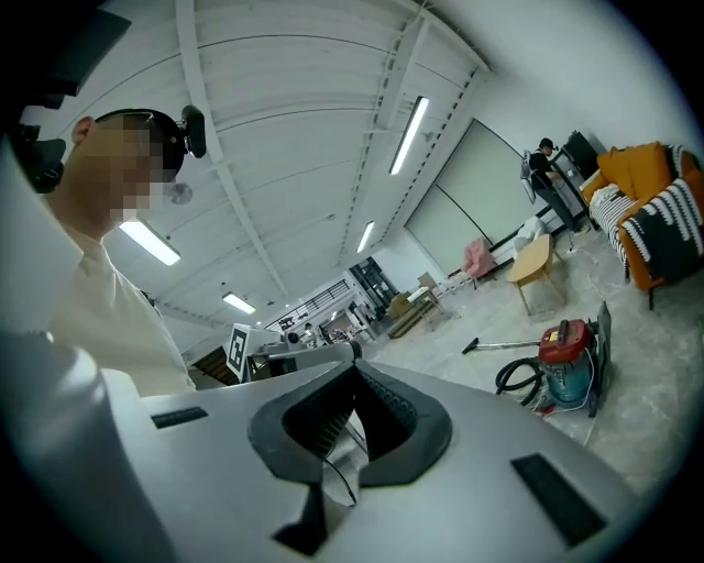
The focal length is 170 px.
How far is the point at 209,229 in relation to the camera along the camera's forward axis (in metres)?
1.565

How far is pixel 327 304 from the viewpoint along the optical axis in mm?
5950

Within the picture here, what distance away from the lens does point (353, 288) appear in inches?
242.05

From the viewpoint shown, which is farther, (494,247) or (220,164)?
(494,247)

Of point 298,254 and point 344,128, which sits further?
point 298,254

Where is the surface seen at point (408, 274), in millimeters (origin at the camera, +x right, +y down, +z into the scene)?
(2067, -324, 5909)

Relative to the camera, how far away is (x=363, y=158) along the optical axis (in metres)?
2.150

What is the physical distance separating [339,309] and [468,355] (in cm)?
477.4

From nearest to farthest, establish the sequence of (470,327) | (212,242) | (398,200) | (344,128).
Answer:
1. (344,128)
2. (212,242)
3. (470,327)
4. (398,200)

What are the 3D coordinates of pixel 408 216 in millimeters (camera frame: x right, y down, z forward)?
(1644, -1960, 4520)

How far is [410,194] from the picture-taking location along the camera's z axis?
4.009m

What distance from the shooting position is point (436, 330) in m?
3.028

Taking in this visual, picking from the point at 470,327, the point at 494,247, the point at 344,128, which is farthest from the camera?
the point at 494,247

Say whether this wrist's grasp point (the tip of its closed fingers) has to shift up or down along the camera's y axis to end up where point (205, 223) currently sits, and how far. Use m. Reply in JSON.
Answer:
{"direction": "up", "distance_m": 0.731}

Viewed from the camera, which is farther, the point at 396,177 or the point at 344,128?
the point at 396,177

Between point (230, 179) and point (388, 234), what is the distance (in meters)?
5.068

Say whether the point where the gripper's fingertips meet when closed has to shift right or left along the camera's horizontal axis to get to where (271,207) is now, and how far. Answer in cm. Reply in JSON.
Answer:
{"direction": "left", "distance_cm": 105.5}

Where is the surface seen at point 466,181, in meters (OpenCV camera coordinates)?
(2.459, -2.174, 2.829)

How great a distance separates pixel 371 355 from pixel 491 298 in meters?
3.265

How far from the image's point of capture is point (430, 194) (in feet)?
12.124

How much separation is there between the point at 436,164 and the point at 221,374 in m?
8.212

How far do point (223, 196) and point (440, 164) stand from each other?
4019 millimetres

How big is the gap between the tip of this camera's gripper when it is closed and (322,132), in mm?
2228

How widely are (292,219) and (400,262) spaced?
14.553ft

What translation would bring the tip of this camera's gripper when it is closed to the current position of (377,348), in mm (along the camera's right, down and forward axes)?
(762, 1860, 4584)

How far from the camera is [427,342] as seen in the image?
9.158 feet

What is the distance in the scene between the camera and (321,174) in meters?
1.999
